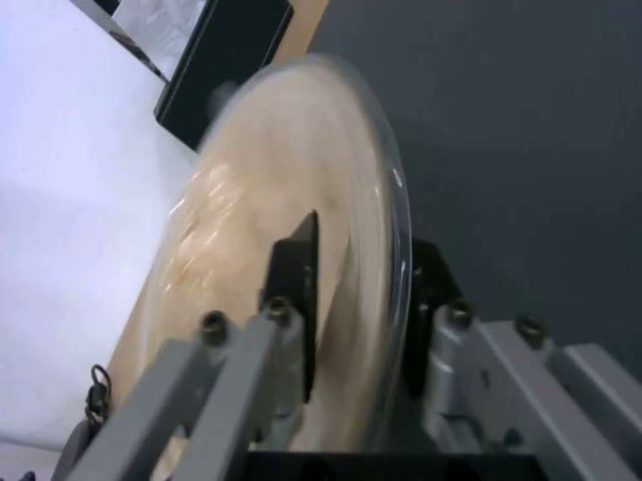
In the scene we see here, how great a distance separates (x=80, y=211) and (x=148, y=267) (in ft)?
0.408

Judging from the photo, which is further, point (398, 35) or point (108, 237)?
point (108, 237)

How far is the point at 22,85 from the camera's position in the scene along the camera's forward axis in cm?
46.1

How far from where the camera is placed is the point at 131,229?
0.567 meters

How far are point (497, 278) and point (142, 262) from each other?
60.6 cm

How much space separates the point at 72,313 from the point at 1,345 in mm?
101

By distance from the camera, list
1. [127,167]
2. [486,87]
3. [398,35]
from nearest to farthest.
1. [486,87]
2. [398,35]
3. [127,167]

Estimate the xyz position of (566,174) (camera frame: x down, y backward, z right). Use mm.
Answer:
(-19, -122, 92)

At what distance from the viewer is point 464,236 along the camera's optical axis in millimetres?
144

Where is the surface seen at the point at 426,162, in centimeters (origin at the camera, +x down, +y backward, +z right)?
(-3.1, -17.4, 5.7)

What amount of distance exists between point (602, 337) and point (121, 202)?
626 millimetres

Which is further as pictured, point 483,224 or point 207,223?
point 207,223

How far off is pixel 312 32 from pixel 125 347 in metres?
0.482

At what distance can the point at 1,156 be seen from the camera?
0.468 meters

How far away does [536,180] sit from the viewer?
5.07 inches

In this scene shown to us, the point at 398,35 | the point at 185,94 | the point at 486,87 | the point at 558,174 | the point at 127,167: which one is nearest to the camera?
the point at 558,174

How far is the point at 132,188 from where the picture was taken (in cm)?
55.3

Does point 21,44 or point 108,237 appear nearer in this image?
point 21,44

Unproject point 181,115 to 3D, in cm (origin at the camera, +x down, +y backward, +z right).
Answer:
(-11.7, -40.5, -17.4)

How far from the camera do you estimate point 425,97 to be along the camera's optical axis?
0.627 feet

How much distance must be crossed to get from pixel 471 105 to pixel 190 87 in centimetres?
34.9

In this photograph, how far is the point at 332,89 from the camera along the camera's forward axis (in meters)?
0.143

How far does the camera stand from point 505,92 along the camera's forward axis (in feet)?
0.499
